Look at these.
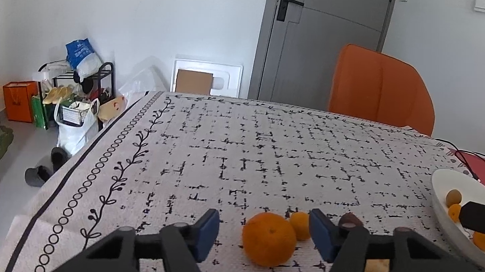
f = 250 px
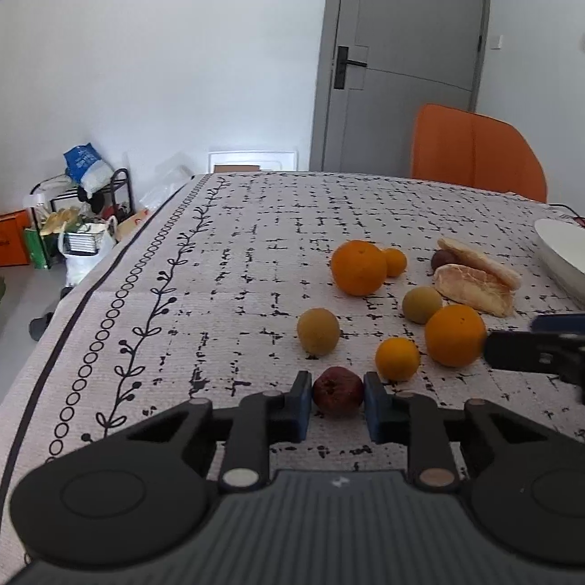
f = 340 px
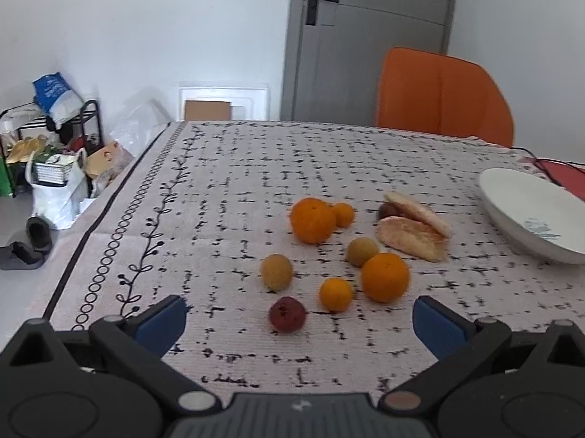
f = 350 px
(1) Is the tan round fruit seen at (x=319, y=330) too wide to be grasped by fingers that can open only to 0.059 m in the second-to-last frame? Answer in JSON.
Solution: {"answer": false}
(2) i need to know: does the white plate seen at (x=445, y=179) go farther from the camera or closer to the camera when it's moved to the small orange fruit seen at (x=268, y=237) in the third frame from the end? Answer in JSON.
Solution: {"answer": "closer"}
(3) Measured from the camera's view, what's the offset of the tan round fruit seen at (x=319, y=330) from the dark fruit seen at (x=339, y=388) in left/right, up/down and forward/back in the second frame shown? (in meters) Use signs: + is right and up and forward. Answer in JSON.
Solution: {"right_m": -0.011, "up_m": 0.021, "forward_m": 0.049}
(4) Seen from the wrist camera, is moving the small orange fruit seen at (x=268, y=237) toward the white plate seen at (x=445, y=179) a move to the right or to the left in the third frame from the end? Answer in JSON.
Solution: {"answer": "right"}
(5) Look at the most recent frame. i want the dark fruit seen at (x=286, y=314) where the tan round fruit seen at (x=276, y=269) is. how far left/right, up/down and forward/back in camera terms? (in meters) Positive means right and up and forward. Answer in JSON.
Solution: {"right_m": -0.009, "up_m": 0.024, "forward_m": 0.037}
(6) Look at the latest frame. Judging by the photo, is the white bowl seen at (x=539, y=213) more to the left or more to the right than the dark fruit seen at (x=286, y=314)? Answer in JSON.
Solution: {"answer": "right"}
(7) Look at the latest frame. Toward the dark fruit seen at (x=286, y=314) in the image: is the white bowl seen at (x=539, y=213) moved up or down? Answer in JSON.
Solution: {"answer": "down"}
